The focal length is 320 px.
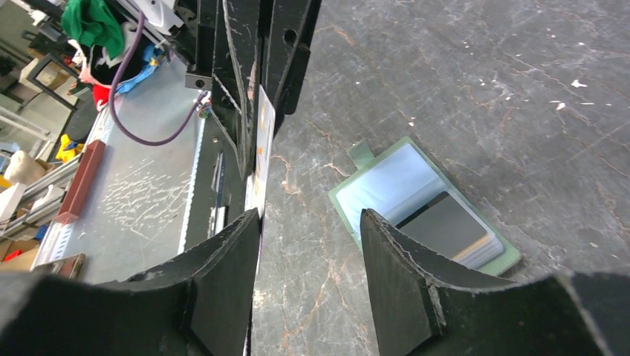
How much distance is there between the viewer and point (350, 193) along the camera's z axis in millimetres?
335

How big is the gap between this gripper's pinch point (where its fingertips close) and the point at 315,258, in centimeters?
19.2

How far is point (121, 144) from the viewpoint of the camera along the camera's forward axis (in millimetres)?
718

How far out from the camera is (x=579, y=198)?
0.237 m

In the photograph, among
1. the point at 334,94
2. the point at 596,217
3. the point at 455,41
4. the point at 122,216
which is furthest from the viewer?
the point at 122,216

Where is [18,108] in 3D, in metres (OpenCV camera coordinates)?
(-4.069, -0.973, 4.391)

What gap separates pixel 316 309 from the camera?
302 mm

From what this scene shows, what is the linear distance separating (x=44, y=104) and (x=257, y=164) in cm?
544.1

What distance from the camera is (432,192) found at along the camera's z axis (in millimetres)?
287

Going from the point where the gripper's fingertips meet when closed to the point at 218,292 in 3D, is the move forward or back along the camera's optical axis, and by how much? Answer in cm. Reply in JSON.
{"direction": "back", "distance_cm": 6.7}

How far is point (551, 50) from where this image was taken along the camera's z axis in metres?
0.303

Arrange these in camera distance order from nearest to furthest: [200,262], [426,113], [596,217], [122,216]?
[200,262] → [596,217] → [426,113] → [122,216]

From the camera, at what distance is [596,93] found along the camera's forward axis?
0.265 meters

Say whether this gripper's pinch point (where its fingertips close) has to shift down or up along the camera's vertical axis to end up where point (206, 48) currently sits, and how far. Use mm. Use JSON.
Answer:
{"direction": "up", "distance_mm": 103}

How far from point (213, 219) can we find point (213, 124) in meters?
0.192

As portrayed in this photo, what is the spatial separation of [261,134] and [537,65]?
0.289 metres

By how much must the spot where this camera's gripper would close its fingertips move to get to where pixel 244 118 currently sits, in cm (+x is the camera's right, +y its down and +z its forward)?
(-3.5, -4.9, 2.0)

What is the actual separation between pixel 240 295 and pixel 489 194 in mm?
241

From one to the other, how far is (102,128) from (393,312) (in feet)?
3.125

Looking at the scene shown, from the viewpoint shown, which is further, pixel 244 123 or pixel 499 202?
pixel 499 202

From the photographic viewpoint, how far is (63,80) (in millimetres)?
3591

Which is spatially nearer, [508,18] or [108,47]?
[508,18]

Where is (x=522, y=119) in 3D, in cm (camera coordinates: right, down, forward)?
(18.8, -5.3, 28.6)

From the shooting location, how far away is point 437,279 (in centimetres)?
7.0

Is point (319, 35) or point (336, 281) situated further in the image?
point (319, 35)

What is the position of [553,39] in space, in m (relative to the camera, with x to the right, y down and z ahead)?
(0.232, -0.135, 0.308)

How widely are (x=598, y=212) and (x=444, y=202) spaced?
10.3cm
